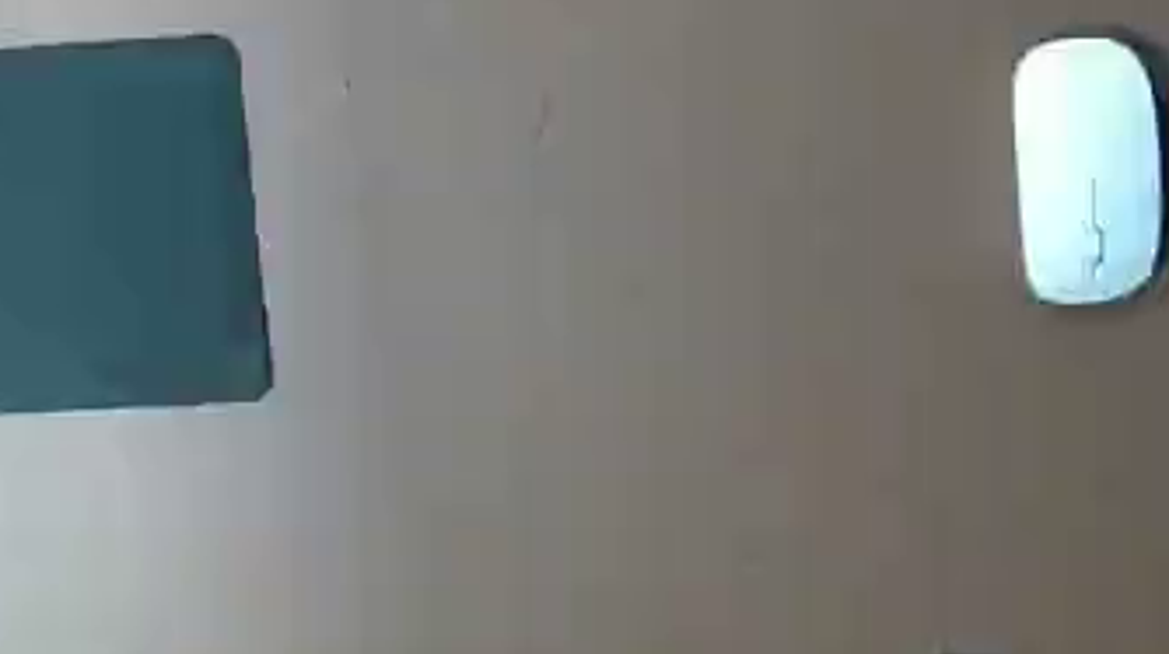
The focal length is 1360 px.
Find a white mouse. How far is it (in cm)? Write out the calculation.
Position in the image: (1090, 138)
Edges: (1090, 36), (1090, 302)
Size in pixels = 302 − 36 = 266 px
Actual size ≈ 11.3 cm
Distance = focal length × actual size / size in pixels = 1360 × 11.3 / 266 = 57.8 cm
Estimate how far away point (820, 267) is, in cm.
59.4
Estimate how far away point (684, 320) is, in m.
0.599
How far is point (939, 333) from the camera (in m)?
0.596
